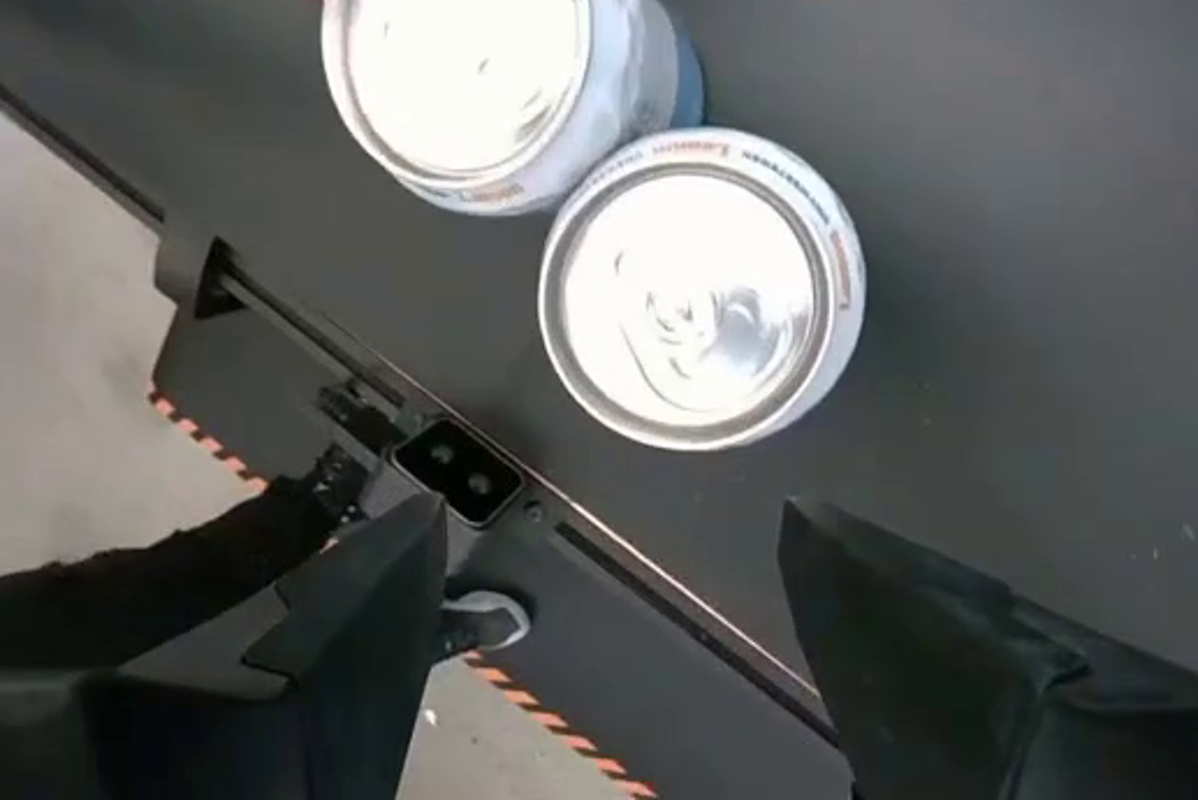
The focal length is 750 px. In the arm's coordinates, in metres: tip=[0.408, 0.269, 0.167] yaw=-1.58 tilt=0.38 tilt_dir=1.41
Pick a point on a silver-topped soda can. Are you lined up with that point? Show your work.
Silver-topped soda can: pixel (705, 274)
Where the gripper would land: (676, 422)
Gap right in the image ≈ 0.003 m
Gap up in the image ≈ 0.029 m
Image right, in the arm's axes = (cos(yaw), sin(yaw)) = (cos(-1.58), sin(-1.58)) = (-0.009, -1.000)
Image up, in the arm's axes = (-sin(yaw), cos(yaw)) = (1.000, -0.009)
Move = gap right × image right + gap up × image up = 0.003 × (-0.009, -1.000) + 0.029 × (1.000, -0.009) = (0.029, -0.003) m
Target = tip + move = (0.408, 0.269) + (0.029, -0.003) = (0.437, 0.266) m
Length of the move = √(0.029² + (-0.003)²) = 0.029 m
Lined up (within 0.02 m)? 0.029 ≥ 0.02, so no
